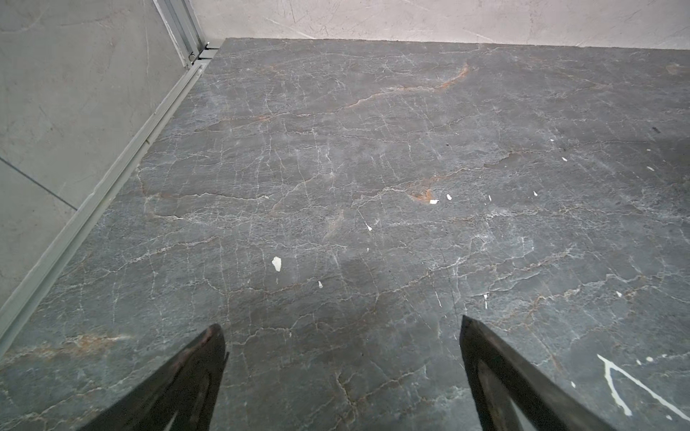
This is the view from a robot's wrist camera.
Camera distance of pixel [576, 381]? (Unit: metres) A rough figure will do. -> 0.13 metres
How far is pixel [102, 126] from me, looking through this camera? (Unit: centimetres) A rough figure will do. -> 27 centimetres
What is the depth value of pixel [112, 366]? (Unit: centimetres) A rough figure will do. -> 14 centimetres
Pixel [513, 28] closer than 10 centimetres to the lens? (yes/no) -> no
